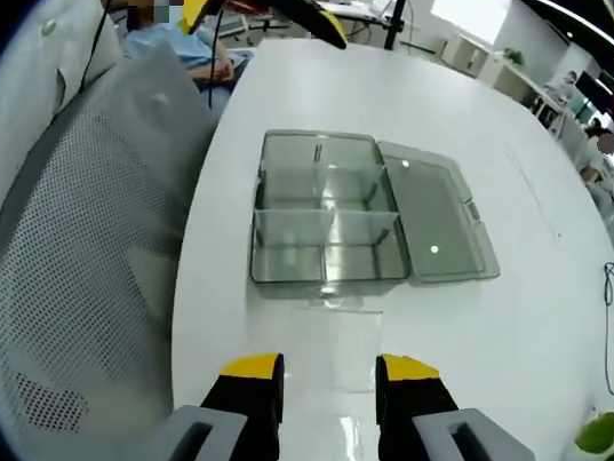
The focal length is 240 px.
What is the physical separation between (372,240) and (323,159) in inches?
4.33

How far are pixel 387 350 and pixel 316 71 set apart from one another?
517 mm

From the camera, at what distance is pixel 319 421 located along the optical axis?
0.144 meters

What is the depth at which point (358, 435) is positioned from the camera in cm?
13.7

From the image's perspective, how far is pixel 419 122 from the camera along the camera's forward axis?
1.187 ft

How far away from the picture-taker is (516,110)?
0.590 metres

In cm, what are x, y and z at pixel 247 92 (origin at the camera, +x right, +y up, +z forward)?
(-11.0, 24.7, 37.3)

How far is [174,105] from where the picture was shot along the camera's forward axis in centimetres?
24.7

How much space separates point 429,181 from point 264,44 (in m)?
0.646

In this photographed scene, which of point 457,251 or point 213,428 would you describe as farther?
point 457,251

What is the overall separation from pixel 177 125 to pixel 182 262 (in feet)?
0.585

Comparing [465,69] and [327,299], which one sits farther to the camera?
[465,69]

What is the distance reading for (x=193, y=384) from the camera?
0.497 ft

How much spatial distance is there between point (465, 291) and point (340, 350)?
14.8 centimetres

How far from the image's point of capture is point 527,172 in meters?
0.351

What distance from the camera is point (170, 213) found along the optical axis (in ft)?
0.817

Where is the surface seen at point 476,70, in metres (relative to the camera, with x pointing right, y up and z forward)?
(3.088, 3.185, 3.005)

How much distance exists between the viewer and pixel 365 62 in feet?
1.665

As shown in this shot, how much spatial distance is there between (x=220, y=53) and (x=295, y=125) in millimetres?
915

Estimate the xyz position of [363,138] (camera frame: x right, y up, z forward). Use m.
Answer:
(0.058, 0.099, 0.243)

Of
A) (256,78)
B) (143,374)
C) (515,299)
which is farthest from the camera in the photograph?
(256,78)

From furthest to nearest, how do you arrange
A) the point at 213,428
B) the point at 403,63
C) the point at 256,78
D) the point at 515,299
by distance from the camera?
the point at 403,63 → the point at 256,78 → the point at 515,299 → the point at 213,428

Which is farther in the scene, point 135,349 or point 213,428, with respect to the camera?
point 135,349
